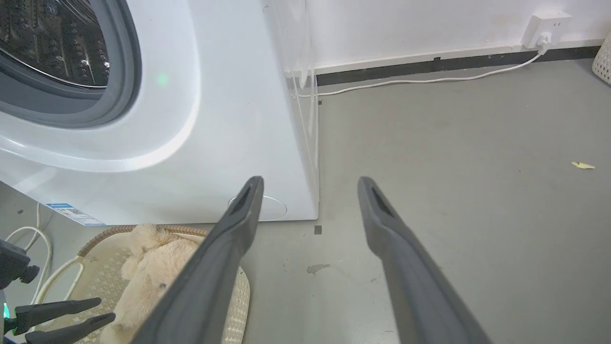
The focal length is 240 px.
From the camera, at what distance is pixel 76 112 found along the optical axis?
317 millimetres

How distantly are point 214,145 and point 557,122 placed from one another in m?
0.817

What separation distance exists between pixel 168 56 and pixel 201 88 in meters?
0.046

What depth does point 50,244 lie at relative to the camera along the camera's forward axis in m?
0.596

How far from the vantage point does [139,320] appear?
313mm

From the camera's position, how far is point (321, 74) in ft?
2.650

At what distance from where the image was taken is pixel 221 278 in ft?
0.213

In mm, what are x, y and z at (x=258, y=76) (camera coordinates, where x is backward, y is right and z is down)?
(-234, -45, -93)

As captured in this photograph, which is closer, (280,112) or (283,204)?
(280,112)

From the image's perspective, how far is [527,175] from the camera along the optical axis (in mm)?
499

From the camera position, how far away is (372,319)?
39.3cm

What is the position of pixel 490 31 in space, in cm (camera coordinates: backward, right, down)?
(-65.7, 54.9, -40.2)

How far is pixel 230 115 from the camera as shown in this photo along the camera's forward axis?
0.275 m

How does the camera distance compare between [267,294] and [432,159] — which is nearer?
[267,294]

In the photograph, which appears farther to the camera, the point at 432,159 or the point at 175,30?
the point at 432,159

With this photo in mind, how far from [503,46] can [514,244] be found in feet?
2.018

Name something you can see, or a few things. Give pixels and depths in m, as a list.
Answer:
- grey rubber seal (121, 71): 0.254 m
- shiny perforated steel drum (48, 38): 0.400 m

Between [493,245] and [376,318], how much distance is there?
0.856 feet
